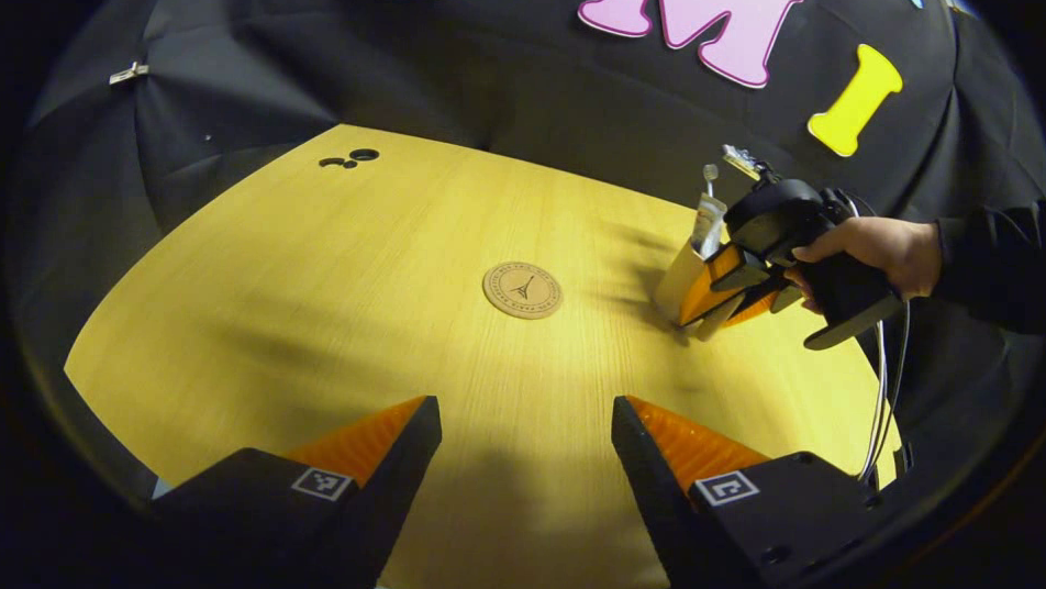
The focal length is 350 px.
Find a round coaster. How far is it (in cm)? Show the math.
Pixel: (521, 290)
Edge pixels: (482, 280), (561, 300)
Size in the image = sqrt((561 - 482)^2 + (300 - 280)^2) = 81 px
Physical size: about 8.9 cm
Distance = focal length * physical size / size in the image = 350 * 8.9 / 81 = 38.5 cm
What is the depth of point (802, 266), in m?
0.238
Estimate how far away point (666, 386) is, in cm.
31.1
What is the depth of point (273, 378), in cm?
21.0
